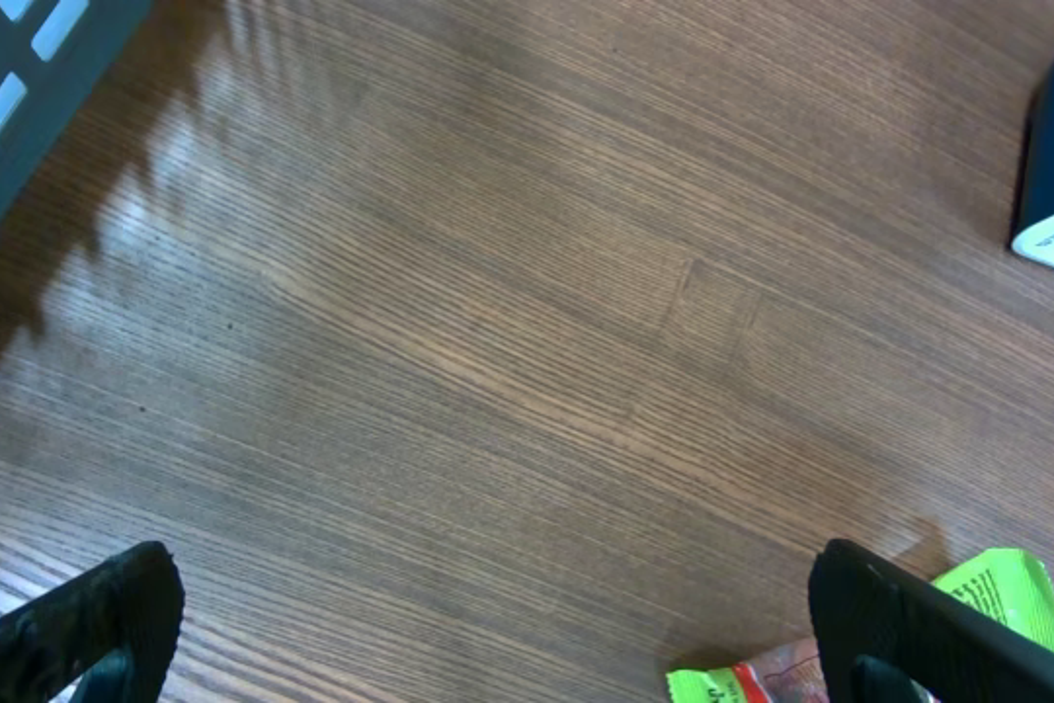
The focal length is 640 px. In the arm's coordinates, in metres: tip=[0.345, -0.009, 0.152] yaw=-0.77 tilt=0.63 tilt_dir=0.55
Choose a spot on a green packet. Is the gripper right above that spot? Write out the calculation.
Green packet: at (1002, 584)
Where the gripper would land: (426, 496)
Offset right in the picture ≈ 0.265 m
Offset up in the picture ≈ -0.042 m
Picture right, in the arm's axes = (cos(yaw), sin(yaw)) = (cos(-0.77), sin(-0.77)) = (0.718, -0.696)
Picture up, in the arm's axes = (-sin(yaw), cos(yaw)) = (0.696, 0.718)
Move = offset right · picture right + offset up · picture up = 0.265 · (0.718, -0.696) + (-0.042) · (0.696, 0.718) = (0.161, -0.215) m
Target = tip + move = (0.345, -0.009) + (0.161, -0.215) = (0.506, -0.224) m
Length of the move = √(0.161² + (-0.215)²) = 0.269 m
Lined up (within 0.02 m)? 0.269 ≥ 0.02, so no
